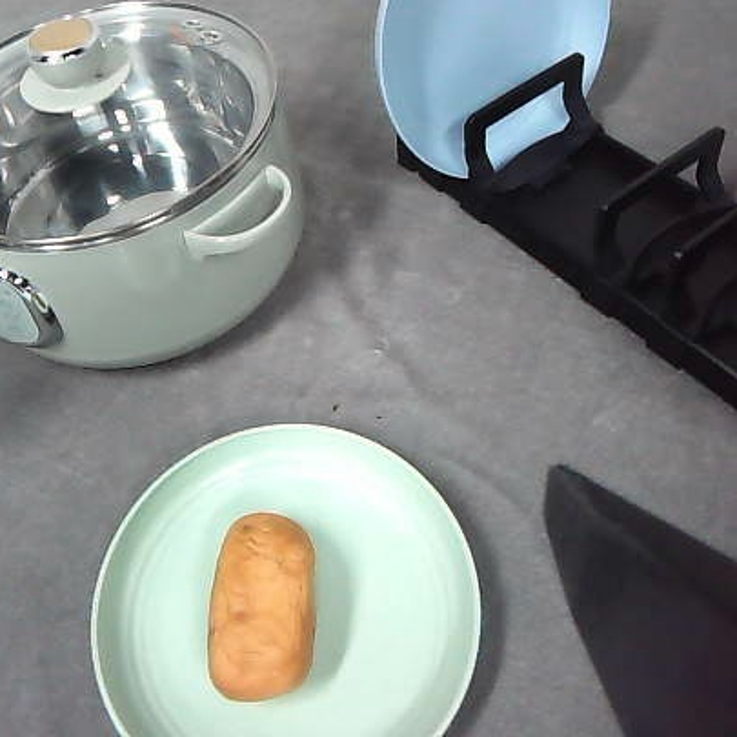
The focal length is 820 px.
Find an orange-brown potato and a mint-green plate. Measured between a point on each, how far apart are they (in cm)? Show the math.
Orange-brown potato: pixel (262, 619), depth ≈ 39.0 cm
Mint-green plate: pixel (399, 617), depth ≈ 42.2 cm
Offset across the image ≈ 7.1 cm
Depth offset = 42.2 − 39.0 = 3.2 cm
Total distance = √(offset across the image² + depth offset²) = √(7.1² + 3.2²) = 7.8 cm
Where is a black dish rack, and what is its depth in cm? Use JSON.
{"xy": [597, 222], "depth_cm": 50.0}
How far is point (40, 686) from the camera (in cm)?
43.9
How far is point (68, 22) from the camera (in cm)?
49.8
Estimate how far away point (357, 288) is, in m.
0.578
